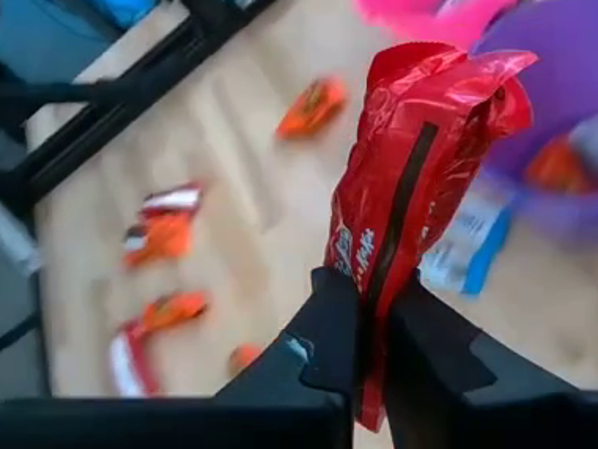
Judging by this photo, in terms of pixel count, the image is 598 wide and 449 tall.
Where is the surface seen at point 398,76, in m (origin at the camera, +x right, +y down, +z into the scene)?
(0.018, -0.027, 0.092)

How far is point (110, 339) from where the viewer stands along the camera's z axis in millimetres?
547

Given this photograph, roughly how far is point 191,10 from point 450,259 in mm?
443

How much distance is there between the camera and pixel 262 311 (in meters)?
0.463

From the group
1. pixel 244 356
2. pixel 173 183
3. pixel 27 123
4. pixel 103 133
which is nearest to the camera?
pixel 244 356

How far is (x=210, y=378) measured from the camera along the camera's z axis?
1.526 feet

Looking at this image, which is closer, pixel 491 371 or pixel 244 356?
pixel 491 371

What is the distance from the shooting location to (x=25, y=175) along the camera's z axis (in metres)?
0.726

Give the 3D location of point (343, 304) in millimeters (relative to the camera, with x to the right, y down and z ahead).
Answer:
(8, 13, 85)

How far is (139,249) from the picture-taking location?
0.556 m

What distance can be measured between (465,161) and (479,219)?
0.316 metres

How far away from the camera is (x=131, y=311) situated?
0.549 meters

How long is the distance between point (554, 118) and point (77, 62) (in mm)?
1884

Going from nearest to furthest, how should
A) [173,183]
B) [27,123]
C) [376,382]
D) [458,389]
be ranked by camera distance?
[458,389] < [376,382] < [173,183] < [27,123]

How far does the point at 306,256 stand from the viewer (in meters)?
0.462

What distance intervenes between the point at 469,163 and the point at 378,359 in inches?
1.52

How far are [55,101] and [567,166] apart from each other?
0.563 m

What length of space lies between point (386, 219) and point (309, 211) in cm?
39.1

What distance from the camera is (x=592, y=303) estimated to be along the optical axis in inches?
12.99

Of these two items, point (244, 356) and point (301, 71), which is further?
point (301, 71)

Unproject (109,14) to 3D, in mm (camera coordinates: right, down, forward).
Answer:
(-620, -687, 1688)

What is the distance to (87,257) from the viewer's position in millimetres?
622

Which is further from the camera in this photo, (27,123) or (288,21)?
(27,123)
